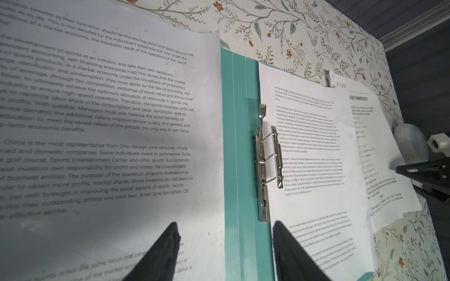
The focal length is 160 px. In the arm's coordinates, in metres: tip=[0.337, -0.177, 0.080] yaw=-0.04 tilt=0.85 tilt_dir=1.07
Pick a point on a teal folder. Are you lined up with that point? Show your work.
Teal folder: pixel (249, 256)
Where the gripper would land if lowered vertically: (192, 216)
Error right in the image ≈ 0.065 m
Error up in the image ≈ -0.042 m
Image right, in the arm's axes = (cos(yaw), sin(yaw)) = (cos(-0.04), sin(-0.04)) = (0.999, -0.040)
Image up, in the arm's axes = (-sin(yaw), cos(yaw)) = (0.040, 0.999)
Move = error right × image right + error up × image up = 0.065 × (0.999, -0.040) + (-0.042) × (0.040, 0.999) = (0.063, -0.045) m
Goal = tip + move = (0.337, -0.177) + (0.063, -0.045) = (0.400, -0.222) m
Length of the move = √(0.063² + (-0.045)²) = 0.077 m
Lined up (within 0.02 m)? 0.077 ≥ 0.02, so no
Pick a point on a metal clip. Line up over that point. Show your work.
Metal clip: pixel (261, 160)
Where the gripper would land if lowered vertically: (192, 216)
Error right in the image ≈ 0.080 m
Error up in the image ≈ 0.054 m
Image right, in the arm's axes = (cos(yaw), sin(yaw)) = (cos(-0.04), sin(-0.04)) = (0.999, -0.040)
Image up, in the arm's axes = (-sin(yaw), cos(yaw)) = (0.040, 0.999)
Move = error right × image right + error up × image up = 0.080 × (0.999, -0.040) + 0.054 × (0.040, 0.999) = (0.082, 0.051) m
Goal = tip + move = (0.337, -0.177) + (0.082, 0.051) = (0.419, -0.126) m
Length of the move = √(0.082² + 0.051²) = 0.097 m
Lined up to begin with (within 0.02 m)? 0.097 ≥ 0.02, so no
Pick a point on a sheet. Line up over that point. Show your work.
Sheet: pixel (111, 146)
Where the gripper would land if lowered vertically: (192, 216)
Error right in the image ≈ -0.072 m
Error up in the image ≈ 0.054 m
Image right, in the arm's axes = (cos(yaw), sin(yaw)) = (cos(-0.04), sin(-0.04)) = (0.999, -0.040)
Image up, in the arm's axes = (-sin(yaw), cos(yaw)) = (0.040, 0.999)
Move = error right × image right + error up × image up = -0.072 × (0.999, -0.040) + 0.054 × (0.040, 0.999) = (-0.070, 0.057) m
Goal = tip + move = (0.337, -0.177) + (-0.070, 0.057) = (0.267, -0.120) m
Length of the move = √((-0.070)² + 0.057²) = 0.090 m
Lined up to begin with (within 0.02 m)? 0.090 ≥ 0.02, so no
